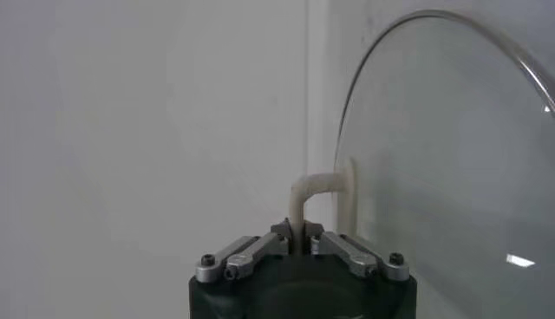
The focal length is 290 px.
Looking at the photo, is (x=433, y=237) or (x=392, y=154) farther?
(x=392, y=154)

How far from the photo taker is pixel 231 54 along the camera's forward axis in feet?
1.77

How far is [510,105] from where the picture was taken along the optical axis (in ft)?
0.37

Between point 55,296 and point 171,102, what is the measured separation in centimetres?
42.0

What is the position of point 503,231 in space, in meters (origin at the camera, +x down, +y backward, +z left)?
(0.029, -0.117, -0.093)

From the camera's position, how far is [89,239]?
52.8 cm

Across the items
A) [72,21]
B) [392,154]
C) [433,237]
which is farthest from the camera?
[72,21]

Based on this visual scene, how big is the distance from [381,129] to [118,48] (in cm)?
49.9

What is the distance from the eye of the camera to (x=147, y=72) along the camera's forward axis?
0.52m

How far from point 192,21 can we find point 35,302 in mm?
596

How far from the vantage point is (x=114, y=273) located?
1.766ft

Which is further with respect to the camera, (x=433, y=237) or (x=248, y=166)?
(x=248, y=166)

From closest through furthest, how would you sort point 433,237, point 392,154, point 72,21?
1. point 433,237
2. point 392,154
3. point 72,21

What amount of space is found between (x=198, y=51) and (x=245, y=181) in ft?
0.86

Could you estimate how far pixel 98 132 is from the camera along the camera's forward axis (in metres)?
0.52

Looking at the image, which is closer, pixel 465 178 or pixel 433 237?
pixel 465 178

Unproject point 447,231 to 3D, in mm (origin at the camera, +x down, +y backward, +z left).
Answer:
(37, -151, -90)

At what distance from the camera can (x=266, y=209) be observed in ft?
1.86

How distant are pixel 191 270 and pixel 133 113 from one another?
31.8 centimetres

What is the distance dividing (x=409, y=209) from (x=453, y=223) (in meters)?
0.04

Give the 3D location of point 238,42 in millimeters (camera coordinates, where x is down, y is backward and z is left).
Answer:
(-224, -539, 77)

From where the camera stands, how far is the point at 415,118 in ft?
0.59

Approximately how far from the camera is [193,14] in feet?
1.72
